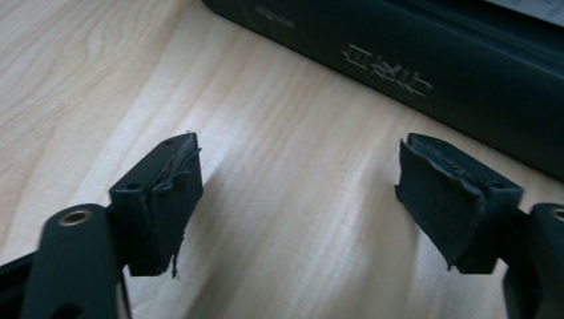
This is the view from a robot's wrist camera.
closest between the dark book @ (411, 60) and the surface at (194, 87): dark book @ (411, 60)
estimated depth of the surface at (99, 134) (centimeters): 11
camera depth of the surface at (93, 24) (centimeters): 14
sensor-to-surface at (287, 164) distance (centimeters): 11
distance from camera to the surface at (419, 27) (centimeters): 9
